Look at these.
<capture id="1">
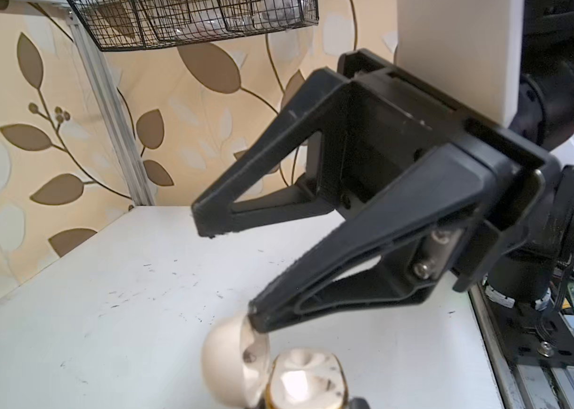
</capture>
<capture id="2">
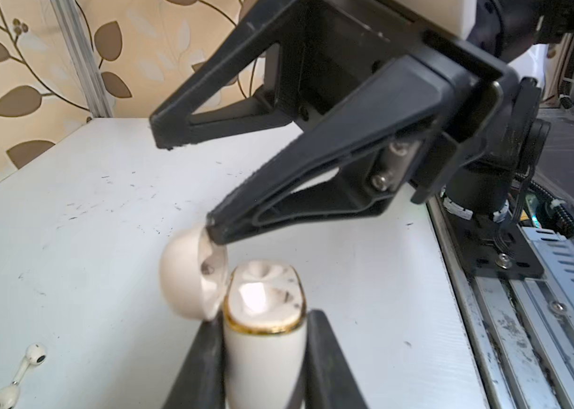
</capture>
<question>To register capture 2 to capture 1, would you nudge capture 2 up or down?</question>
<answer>Down</answer>
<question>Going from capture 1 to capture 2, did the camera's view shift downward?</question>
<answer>Yes</answer>
